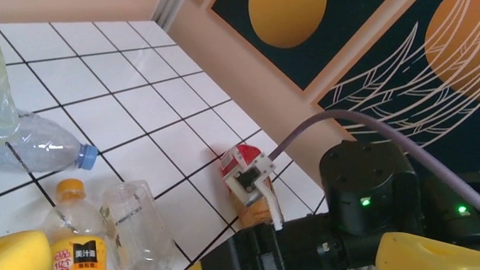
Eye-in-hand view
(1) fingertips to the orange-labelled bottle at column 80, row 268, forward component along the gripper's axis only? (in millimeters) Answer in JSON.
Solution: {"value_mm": 143}
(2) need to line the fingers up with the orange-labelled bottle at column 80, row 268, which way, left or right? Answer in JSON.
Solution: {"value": "left"}
